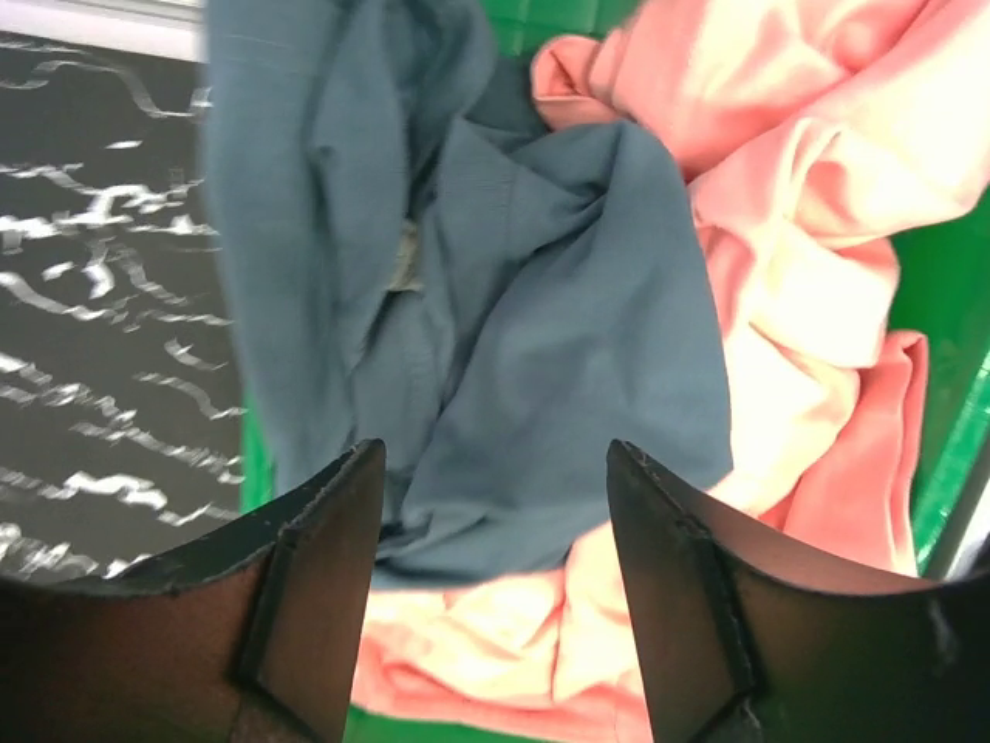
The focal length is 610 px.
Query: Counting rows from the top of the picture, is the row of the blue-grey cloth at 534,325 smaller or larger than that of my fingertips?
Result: Smaller
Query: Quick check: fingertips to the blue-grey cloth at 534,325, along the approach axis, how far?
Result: 5.2 cm
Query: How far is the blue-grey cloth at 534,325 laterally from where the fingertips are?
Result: Right by 1.2 cm
